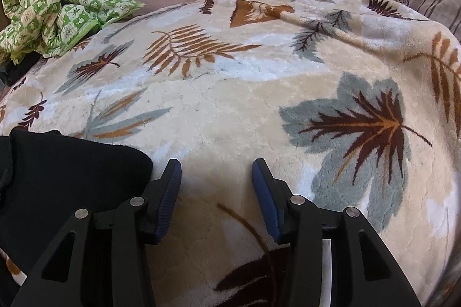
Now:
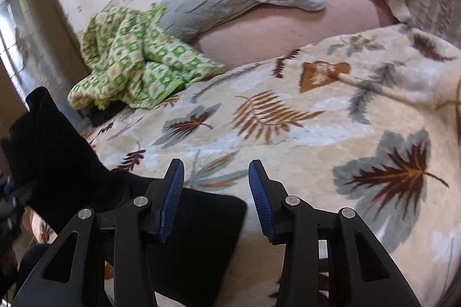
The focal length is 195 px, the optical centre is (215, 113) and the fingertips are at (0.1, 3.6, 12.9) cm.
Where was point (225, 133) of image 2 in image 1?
[133, 69]
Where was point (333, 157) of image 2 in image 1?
[279, 95]
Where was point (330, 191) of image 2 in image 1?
[280, 141]
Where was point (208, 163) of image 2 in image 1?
[108, 105]
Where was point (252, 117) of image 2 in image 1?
[168, 50]
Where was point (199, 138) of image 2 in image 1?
[103, 77]
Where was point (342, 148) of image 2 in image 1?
[289, 85]
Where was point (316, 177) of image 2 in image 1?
[256, 121]
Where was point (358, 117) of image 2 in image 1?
[307, 55]
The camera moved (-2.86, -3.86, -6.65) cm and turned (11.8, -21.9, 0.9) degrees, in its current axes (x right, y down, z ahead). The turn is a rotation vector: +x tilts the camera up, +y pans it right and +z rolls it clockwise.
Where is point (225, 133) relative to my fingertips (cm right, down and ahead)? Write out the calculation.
Same point in image 1: (133, 69)
Lens distortion: too large to triangulate
Depth ≈ 33.7 cm
Right of the camera = (x - centre x) × depth / focal length = (225 - 215) × 33.7 / 195 = 1.7 cm
Down from the camera = (y - centre y) × depth / focal length = (133 - 113) × 33.7 / 195 = 3.5 cm
From the fingertips = (right, down, depth) - fingertips = (1.7, 3.5, 33.7) - (0.1, 3.6, 12.9) = (1.6, -0.1, 20.8) cm
Would closing now pinch that exact spot? no
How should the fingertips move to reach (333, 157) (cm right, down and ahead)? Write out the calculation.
Same point in image 1: (279, 95)
Lens distortion: too large to triangulate
Depth ≈ 19.7 cm
Right of the camera ≈ 14.1 cm
Down from the camera ≈ 5.2 cm
From the fingertips = (right, down, depth) - fingertips = (14.1, 5.2, 19.7) - (0.1, 3.6, 12.9) = (14.0, 1.6, 6.8) cm
Would closing now pinch that exact spot? no
